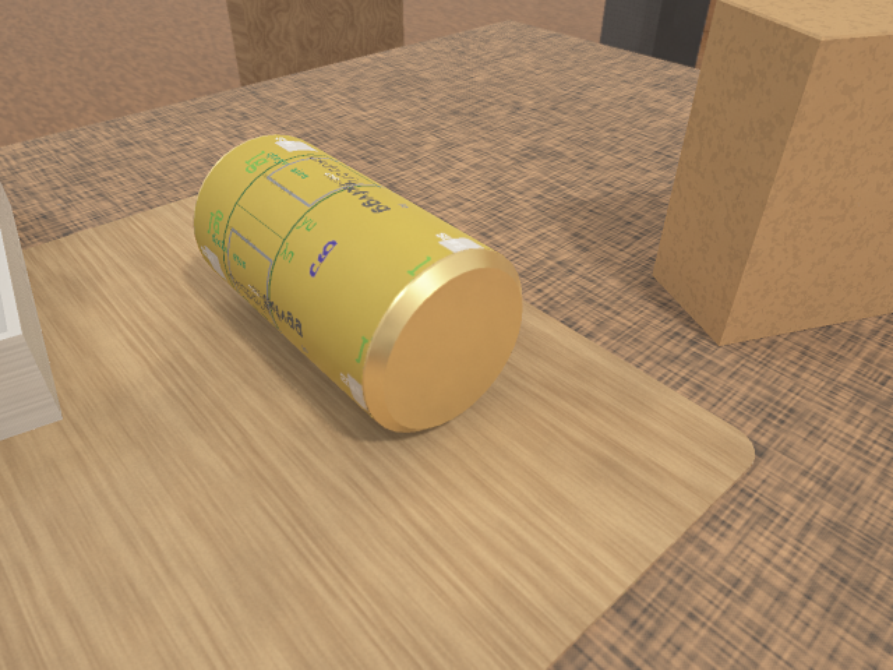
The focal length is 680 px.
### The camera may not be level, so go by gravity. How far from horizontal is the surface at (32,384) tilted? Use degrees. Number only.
90

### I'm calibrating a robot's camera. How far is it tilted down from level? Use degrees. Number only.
38

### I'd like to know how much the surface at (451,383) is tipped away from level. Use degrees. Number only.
90

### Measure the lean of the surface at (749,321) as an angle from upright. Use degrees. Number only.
0

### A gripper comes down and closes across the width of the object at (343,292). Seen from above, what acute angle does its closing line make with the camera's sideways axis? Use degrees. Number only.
41

